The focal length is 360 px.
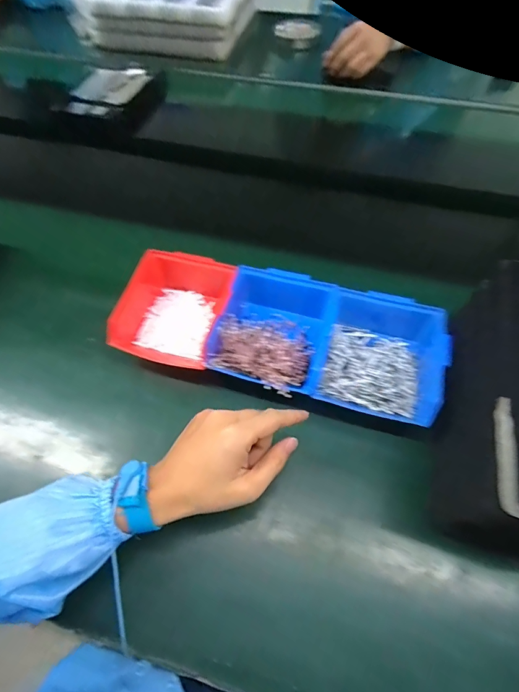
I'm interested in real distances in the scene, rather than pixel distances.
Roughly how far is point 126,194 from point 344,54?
549 millimetres

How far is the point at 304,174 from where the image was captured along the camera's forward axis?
788 mm

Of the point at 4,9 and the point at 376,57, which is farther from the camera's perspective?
the point at 4,9

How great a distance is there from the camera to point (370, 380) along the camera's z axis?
415 mm

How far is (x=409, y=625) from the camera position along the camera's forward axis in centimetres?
31.1

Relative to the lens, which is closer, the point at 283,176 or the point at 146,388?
the point at 146,388

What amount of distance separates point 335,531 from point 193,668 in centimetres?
17.0

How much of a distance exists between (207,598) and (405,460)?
24.8 centimetres

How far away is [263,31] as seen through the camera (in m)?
1.07

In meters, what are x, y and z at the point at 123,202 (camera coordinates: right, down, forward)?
(-0.323, -0.334, 0.862)

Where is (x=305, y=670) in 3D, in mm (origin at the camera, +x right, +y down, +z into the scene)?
(38, 275, 288)

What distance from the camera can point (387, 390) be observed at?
1.337 feet

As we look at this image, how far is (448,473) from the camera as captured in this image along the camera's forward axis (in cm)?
37.1

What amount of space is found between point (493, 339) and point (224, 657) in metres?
0.38

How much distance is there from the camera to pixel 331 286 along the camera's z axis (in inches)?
16.85

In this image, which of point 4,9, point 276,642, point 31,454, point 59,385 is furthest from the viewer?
point 4,9

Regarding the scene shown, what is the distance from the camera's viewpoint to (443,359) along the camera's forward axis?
0.39 metres

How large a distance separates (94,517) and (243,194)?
0.73 m

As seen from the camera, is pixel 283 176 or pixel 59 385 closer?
pixel 59 385

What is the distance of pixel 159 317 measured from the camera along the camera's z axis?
46.6cm

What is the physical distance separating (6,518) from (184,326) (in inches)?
10.70

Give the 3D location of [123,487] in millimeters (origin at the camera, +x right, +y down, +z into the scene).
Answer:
(-112, 116, 282)

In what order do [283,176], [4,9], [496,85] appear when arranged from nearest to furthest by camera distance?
[283,176]
[496,85]
[4,9]
